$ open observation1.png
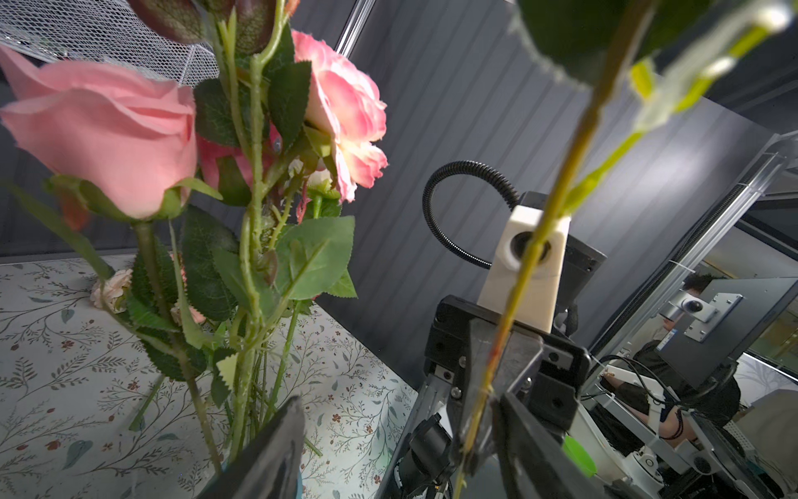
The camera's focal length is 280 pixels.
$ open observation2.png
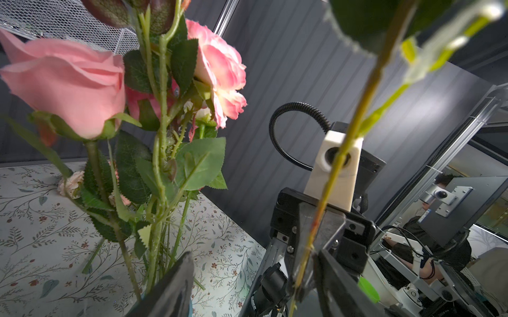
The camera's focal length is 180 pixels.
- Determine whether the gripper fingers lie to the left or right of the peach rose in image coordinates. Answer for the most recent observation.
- right
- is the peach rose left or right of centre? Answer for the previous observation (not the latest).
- left
